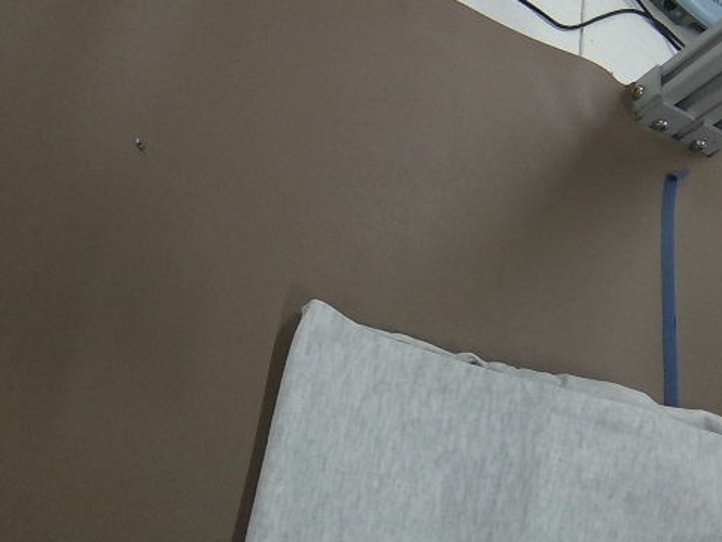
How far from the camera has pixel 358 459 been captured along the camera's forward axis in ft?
0.976

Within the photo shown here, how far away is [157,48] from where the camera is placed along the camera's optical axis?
33.3 cm

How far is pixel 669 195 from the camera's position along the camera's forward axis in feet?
1.472

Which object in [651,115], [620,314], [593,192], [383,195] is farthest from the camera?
[651,115]

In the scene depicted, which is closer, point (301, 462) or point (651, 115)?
point (301, 462)

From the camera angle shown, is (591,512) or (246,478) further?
(591,512)

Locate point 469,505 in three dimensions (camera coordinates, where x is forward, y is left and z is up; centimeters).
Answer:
(31.2, -4.8, -10.5)

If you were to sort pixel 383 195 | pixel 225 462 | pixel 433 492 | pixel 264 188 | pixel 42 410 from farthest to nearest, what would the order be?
pixel 383 195 → pixel 264 188 → pixel 433 492 → pixel 225 462 → pixel 42 410

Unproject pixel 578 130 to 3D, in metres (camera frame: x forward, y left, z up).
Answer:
(0.436, -0.135, 0.088)

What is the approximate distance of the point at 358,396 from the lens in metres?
0.307

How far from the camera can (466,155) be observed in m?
0.390

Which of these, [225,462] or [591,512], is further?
[591,512]

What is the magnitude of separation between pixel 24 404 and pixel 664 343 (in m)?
0.332

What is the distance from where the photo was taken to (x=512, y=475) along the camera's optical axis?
32.6 centimetres

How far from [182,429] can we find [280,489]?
0.150 feet

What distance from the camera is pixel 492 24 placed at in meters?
0.440

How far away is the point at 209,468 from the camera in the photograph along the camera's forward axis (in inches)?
10.77

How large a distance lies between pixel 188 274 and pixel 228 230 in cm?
2.9

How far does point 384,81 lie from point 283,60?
0.059m

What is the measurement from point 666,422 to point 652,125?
195 mm

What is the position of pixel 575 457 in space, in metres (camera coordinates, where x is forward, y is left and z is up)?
(0.343, -0.105, -0.092)

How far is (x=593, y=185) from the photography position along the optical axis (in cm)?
42.4

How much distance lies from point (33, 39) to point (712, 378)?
40.0 cm
